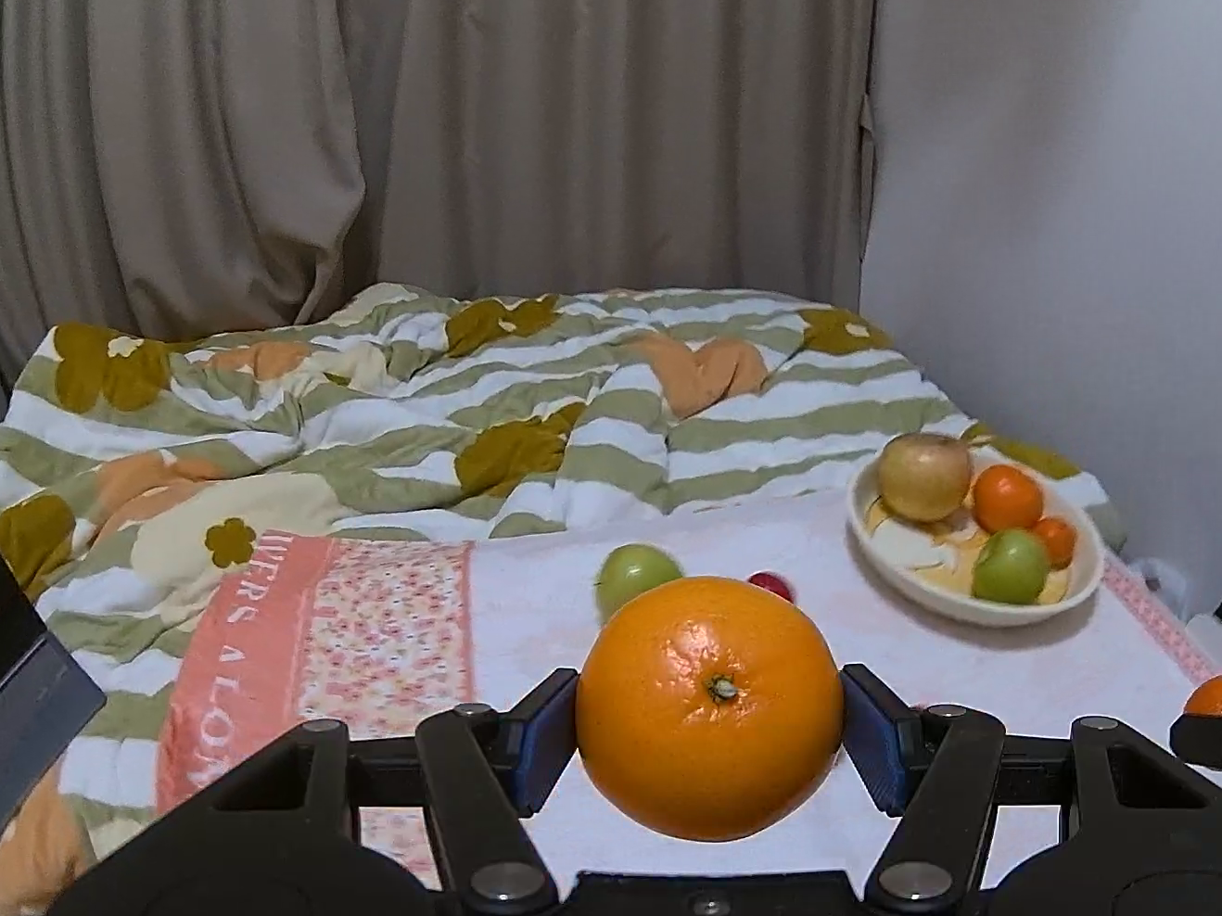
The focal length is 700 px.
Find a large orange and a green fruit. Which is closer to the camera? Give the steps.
Large orange: pixel (709, 688), depth: about 12.4 cm
Green fruit: pixel (1013, 566), depth: about 41.6 cm
Compare the depths: 12.4 < 41.6
Closer to the camera: large orange
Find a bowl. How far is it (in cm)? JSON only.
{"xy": [951, 604], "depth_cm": 41.1}
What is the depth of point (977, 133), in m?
1.05
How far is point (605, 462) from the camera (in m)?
0.80
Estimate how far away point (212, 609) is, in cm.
37.8
